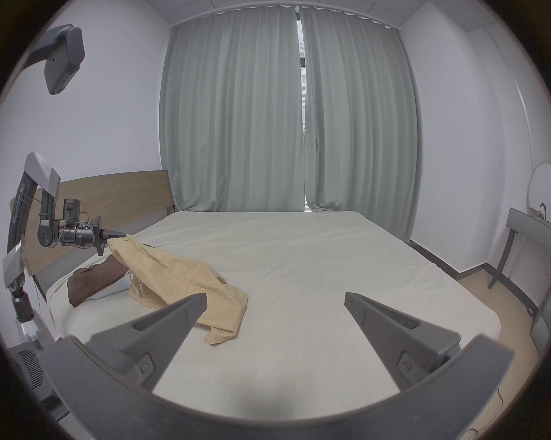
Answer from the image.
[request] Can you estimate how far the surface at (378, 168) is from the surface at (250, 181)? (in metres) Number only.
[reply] 1.29
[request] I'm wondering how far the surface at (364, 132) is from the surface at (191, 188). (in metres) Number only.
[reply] 1.84
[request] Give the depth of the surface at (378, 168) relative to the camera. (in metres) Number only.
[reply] 1.26
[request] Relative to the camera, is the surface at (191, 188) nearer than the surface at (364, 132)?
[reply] nope
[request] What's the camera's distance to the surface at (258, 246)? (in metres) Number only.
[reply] 0.77
